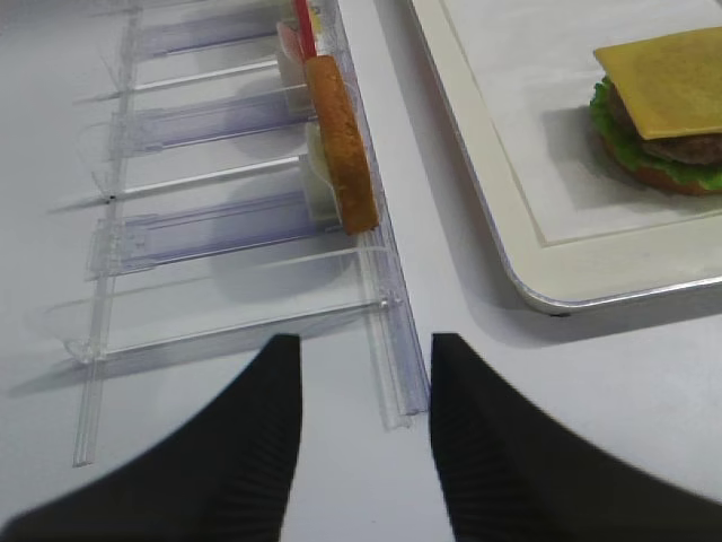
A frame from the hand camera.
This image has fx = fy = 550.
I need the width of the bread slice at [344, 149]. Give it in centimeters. 1.8
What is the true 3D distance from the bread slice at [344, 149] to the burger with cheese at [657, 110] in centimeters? 18.1
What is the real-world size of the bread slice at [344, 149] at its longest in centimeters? 9.5
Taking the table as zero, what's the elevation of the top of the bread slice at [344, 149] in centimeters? 9.9
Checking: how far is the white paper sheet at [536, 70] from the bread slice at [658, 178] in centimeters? 12.7
